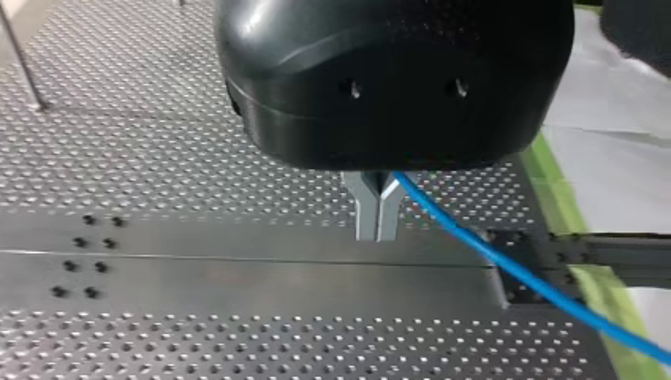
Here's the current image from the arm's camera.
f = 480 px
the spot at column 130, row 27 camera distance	31.4 in
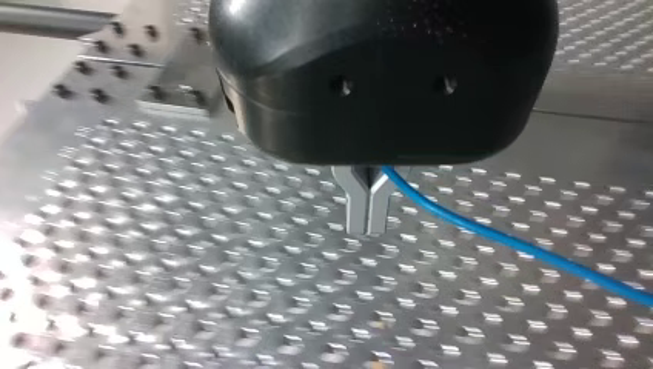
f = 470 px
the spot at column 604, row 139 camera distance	12.1 in
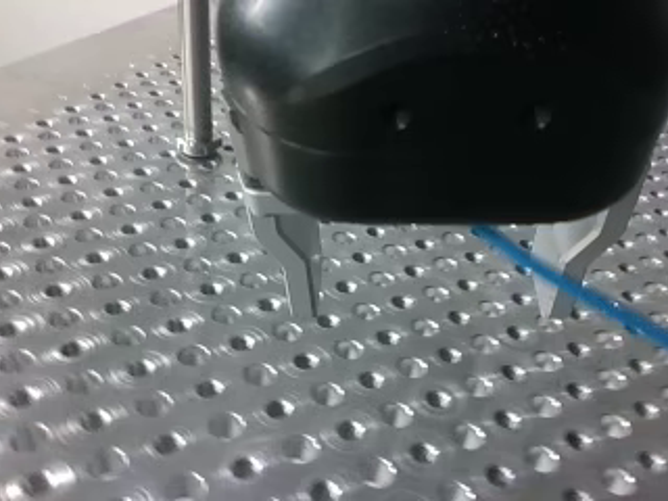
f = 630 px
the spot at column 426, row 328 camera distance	8.1 in
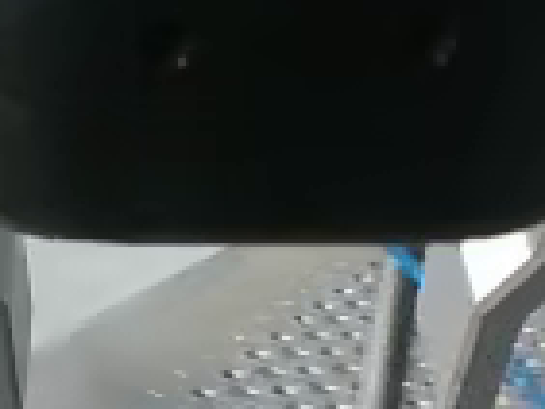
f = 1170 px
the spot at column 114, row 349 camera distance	16.0 in
